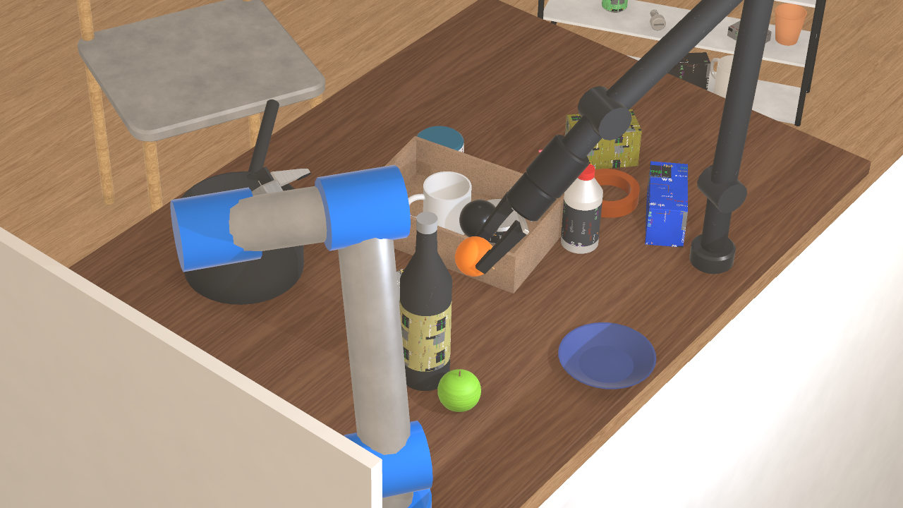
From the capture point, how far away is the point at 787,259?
414.1 cm

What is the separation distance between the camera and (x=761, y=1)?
2597 millimetres

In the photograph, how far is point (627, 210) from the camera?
301.4 centimetres

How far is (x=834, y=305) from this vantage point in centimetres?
256.2

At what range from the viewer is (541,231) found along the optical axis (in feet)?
9.431

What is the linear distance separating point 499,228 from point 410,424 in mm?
586

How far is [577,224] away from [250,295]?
1.774 ft

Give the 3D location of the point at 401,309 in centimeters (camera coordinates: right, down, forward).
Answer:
(-7.4, 8.1, 260.9)

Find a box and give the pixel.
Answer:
[667, 204]

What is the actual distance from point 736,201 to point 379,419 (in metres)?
0.774

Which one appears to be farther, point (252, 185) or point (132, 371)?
point (252, 185)

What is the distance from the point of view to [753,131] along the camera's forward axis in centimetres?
321.3

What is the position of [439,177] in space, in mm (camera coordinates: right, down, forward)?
(-20, -127, 2964)

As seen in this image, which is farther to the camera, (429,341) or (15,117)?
(15,117)

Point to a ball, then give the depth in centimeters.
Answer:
[475,216], 286.7 centimeters

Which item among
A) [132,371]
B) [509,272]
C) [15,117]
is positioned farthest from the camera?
[15,117]

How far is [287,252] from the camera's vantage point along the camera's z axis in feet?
9.188

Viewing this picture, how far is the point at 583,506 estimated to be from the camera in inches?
82.82

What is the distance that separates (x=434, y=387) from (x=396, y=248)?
0.336m
